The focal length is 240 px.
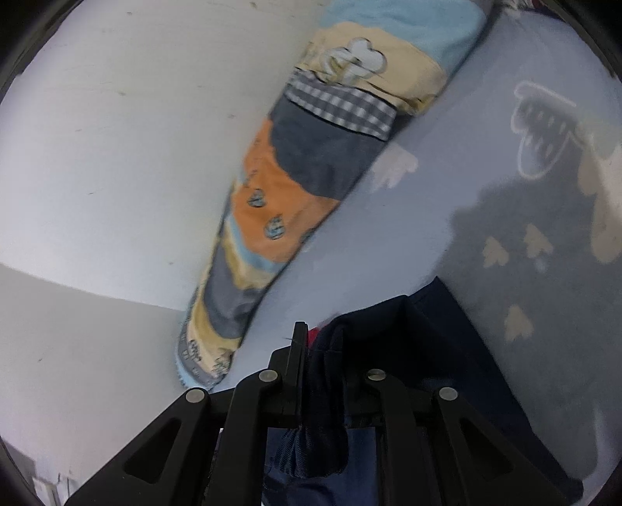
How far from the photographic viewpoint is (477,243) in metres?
0.225

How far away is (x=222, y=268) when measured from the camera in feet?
1.865

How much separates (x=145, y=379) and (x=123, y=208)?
80.9 cm

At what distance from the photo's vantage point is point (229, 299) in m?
0.567

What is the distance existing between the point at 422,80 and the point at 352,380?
347 mm

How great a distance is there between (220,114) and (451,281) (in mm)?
839

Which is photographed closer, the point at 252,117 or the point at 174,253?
the point at 252,117

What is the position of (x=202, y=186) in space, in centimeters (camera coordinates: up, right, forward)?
(30.6, -43.4, 83.7)

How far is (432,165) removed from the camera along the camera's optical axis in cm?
29.0

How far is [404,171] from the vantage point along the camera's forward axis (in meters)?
0.334

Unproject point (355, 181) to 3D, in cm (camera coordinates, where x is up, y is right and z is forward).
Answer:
(12.7, 6.5, 34.8)

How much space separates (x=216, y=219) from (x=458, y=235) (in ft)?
3.068

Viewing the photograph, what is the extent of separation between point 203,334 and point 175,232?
499 mm

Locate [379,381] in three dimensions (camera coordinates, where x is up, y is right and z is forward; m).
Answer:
(-0.040, 0.023, 0.073)

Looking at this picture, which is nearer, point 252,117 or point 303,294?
point 303,294

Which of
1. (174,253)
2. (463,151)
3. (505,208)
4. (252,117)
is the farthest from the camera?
(174,253)

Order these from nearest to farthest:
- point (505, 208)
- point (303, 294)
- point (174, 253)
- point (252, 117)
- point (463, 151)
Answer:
point (505, 208) < point (463, 151) < point (303, 294) < point (252, 117) < point (174, 253)

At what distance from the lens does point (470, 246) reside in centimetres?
23.4

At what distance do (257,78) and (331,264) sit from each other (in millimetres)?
687

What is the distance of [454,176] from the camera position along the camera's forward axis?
0.853 feet

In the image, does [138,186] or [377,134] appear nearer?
[377,134]

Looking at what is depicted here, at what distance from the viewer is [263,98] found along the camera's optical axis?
2.213ft

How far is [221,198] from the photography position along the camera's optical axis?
901mm
